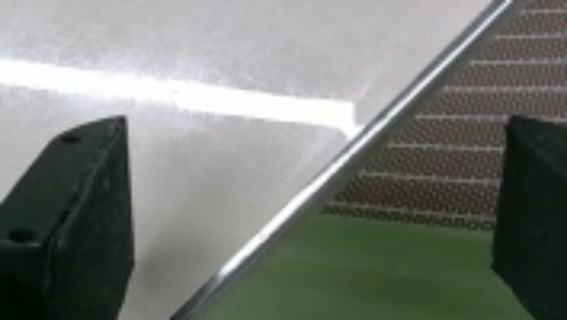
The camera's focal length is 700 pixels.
pixel (209, 132) camera range - 12.8 cm
pixel (337, 4) camera distance - 14.4 cm
3D dist pixel (379, 171) to pixel (264, 174) - 10.9 cm
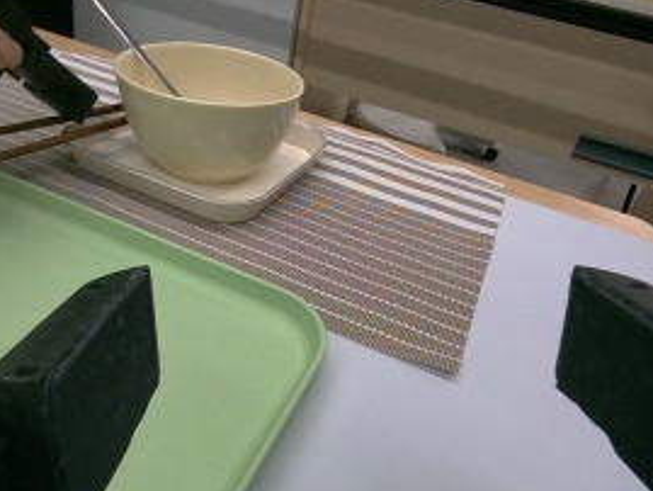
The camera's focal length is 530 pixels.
pixel (591, 307) camera range - 9.1 cm
pixel (122, 382) camera distance - 8.3 cm
3D dist pixel (409, 256) to pixel (591, 307) - 23.9 cm
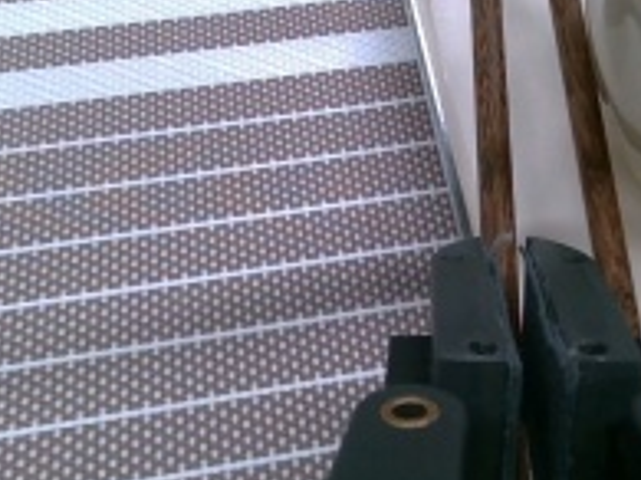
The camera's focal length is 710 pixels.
pixel (471, 235) camera range - 14.7 cm
pixel (534, 100) camera distance - 16.1 cm
3D dist pixel (494, 452) to pixel (534, 100) - 10.6 cm
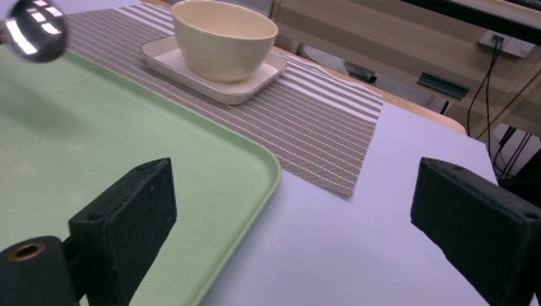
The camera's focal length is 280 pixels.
pixel (23, 176) camera range - 18.2 cm
pixel (315, 256) camera distance - 19.0 cm
3D dist pixel (315, 256) to pixel (340, 228) - 3.5 cm
